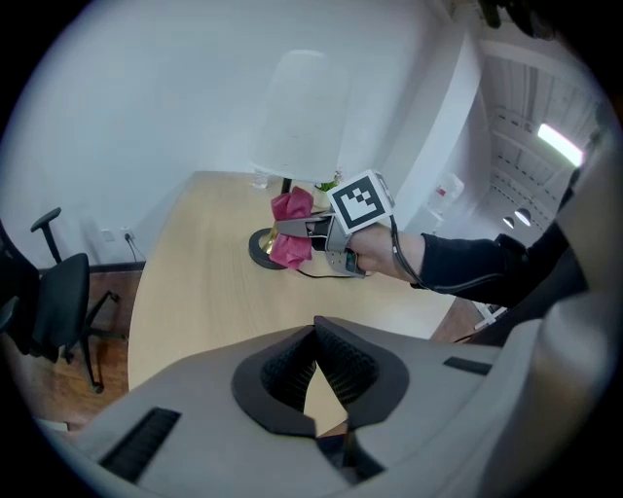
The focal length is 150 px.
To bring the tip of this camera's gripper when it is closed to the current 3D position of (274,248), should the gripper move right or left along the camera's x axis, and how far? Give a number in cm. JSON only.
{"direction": "left", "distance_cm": 8.0}

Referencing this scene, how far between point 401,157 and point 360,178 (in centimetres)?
119.1

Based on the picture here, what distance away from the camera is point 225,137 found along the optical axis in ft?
1.907

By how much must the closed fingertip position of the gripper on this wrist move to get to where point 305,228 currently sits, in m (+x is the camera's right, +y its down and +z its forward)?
(-0.020, -0.082, 0.123)

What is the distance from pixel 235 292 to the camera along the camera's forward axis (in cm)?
26.1

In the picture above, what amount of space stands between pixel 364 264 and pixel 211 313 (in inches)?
10.87

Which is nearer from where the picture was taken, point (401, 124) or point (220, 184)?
point (220, 184)

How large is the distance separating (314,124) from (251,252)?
0.282 meters

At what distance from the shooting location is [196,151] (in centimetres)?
55.4

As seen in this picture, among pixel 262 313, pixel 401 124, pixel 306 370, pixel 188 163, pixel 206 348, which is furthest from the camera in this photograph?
pixel 401 124

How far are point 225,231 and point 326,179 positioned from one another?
1.037 ft

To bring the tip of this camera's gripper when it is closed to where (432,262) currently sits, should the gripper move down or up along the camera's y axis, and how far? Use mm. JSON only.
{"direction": "up", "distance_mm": 31}

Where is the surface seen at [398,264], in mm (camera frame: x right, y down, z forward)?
(121, 26, 188)

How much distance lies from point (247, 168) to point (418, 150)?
119.4cm

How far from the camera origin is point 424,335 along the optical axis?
297mm

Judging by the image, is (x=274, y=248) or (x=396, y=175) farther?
(x=396, y=175)

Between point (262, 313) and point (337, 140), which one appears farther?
point (262, 313)

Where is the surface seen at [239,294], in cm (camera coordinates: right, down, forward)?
(-14.2, 9.5, 26.2)

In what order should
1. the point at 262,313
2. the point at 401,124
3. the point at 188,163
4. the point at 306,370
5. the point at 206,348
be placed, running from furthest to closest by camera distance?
1. the point at 401,124
2. the point at 188,163
3. the point at 262,313
4. the point at 206,348
5. the point at 306,370

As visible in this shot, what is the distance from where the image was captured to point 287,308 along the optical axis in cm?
27.2

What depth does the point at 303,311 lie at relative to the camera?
0.277 m

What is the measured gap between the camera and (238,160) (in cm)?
69.2

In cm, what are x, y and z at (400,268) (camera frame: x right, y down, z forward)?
(12.5, 3.3, 18.9)

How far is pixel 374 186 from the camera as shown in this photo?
0.165 m

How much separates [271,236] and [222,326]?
213mm

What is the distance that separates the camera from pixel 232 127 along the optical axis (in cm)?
56.3

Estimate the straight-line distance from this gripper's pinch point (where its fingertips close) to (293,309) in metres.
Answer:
0.185
